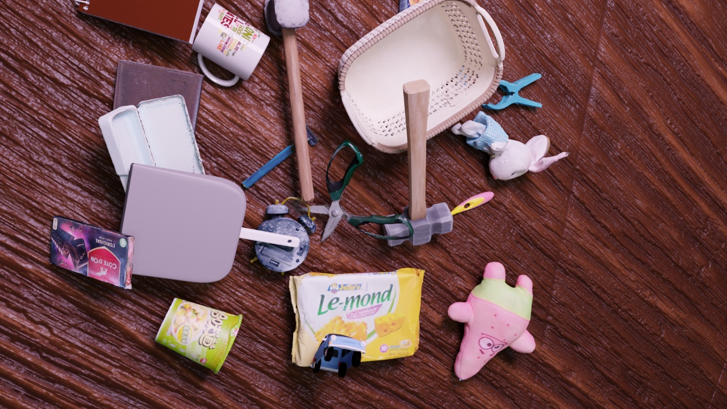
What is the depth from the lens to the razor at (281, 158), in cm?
85.1
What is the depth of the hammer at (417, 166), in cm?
81.9
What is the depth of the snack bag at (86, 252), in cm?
74.0
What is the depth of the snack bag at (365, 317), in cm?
91.0
